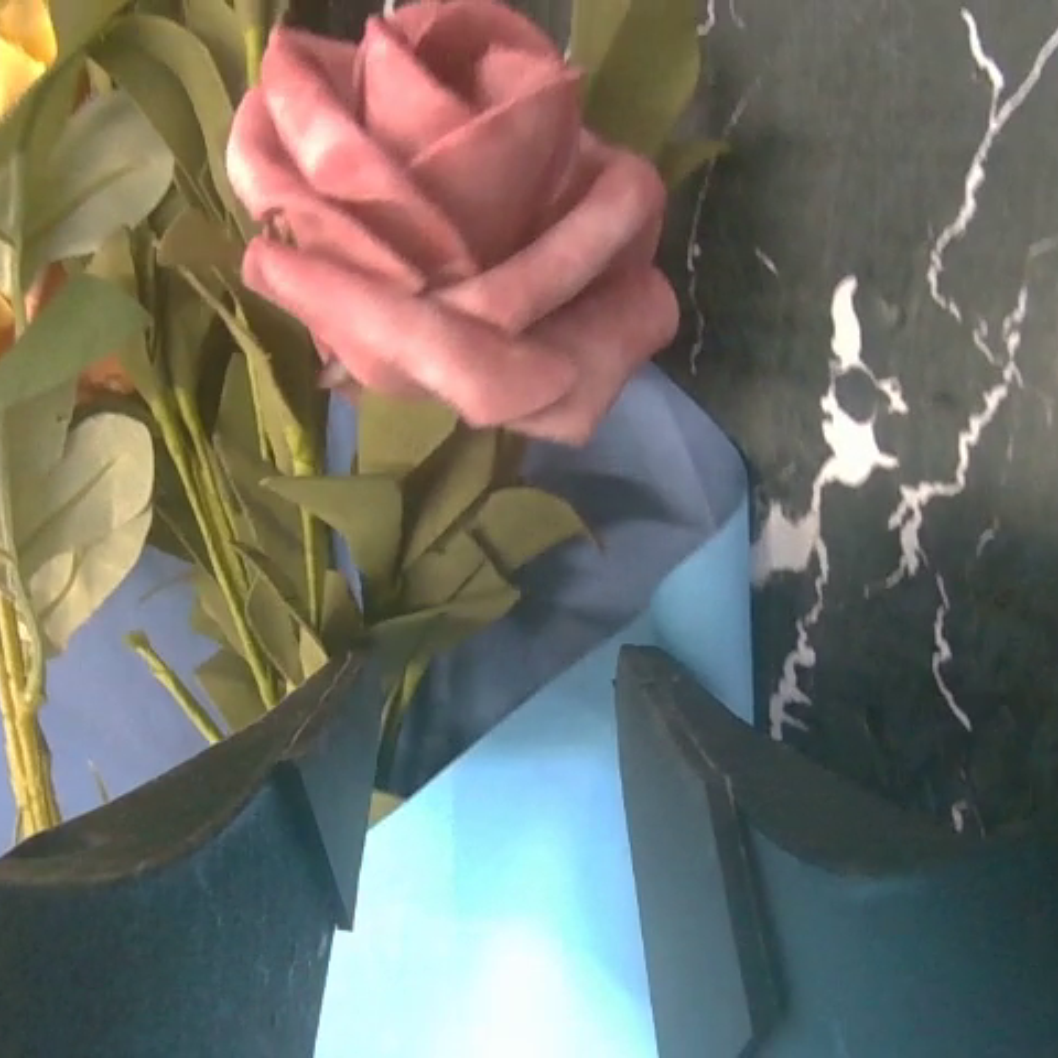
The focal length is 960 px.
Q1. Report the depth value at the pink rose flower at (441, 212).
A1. ~10.1 cm

